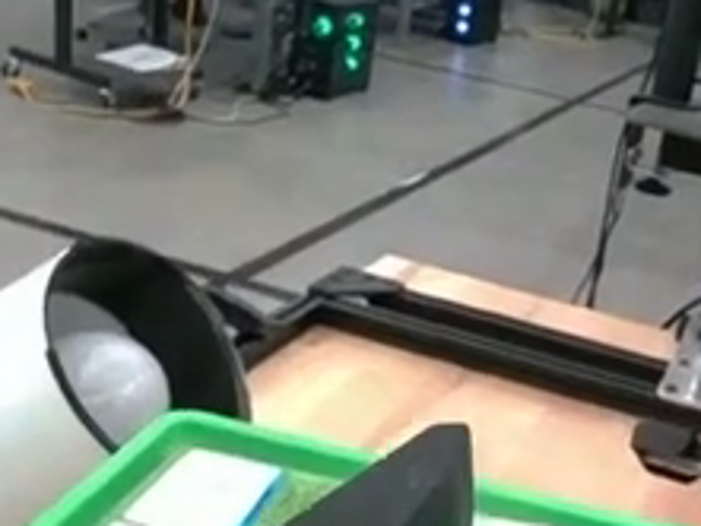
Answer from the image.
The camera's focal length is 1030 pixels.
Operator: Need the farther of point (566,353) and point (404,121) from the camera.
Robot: point (404,121)
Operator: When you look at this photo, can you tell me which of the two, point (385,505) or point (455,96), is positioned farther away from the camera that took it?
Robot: point (455,96)
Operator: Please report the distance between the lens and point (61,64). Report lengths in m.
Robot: 4.55 m
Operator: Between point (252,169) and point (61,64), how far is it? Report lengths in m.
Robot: 1.08 m
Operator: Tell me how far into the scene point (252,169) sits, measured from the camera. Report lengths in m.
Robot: 3.97 m
